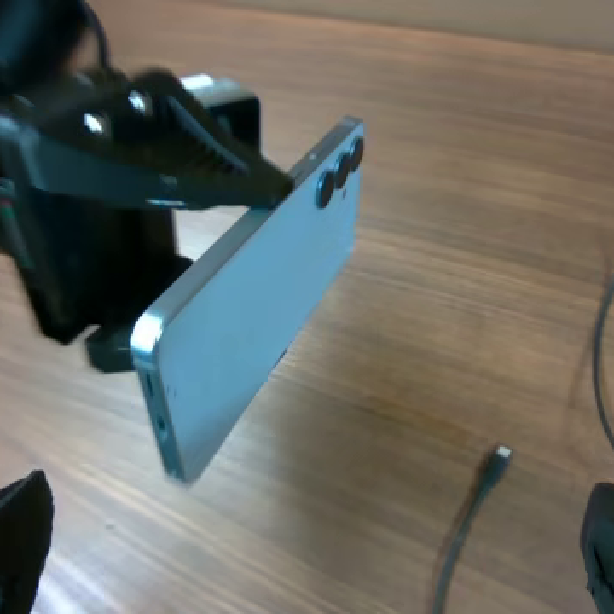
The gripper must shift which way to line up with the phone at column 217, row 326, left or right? Hmm, left.
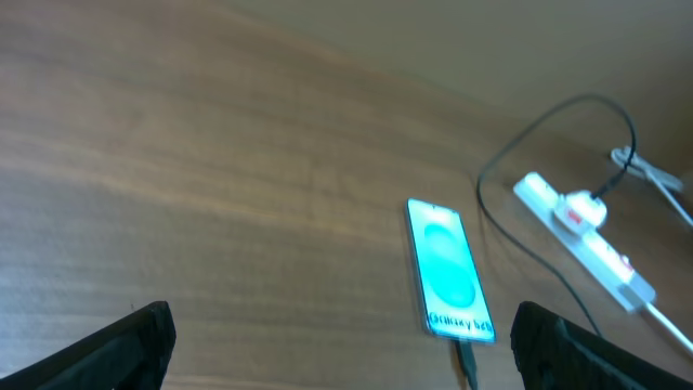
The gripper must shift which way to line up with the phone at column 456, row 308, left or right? Hmm, right.
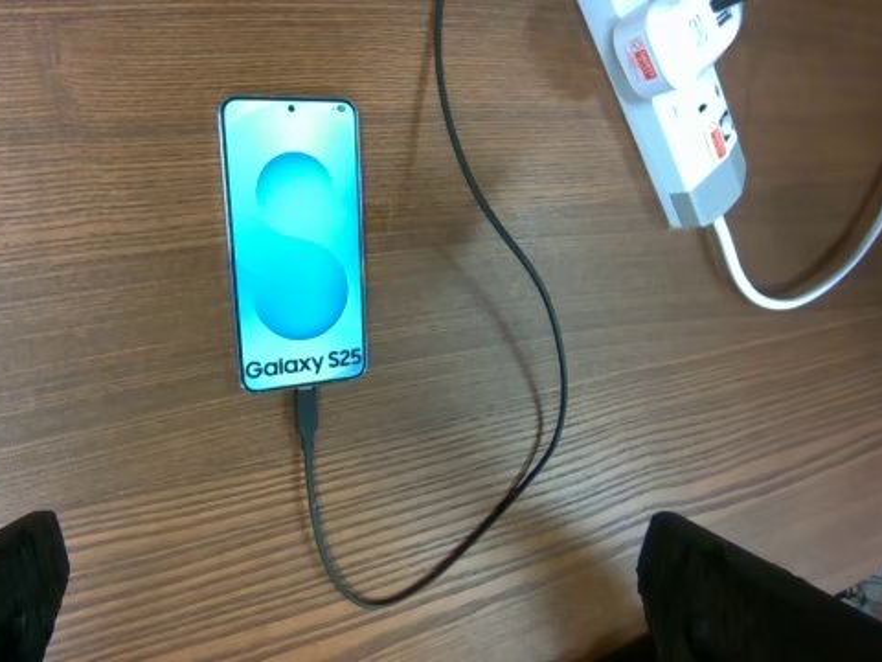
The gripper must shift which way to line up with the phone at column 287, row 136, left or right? Hmm, left.
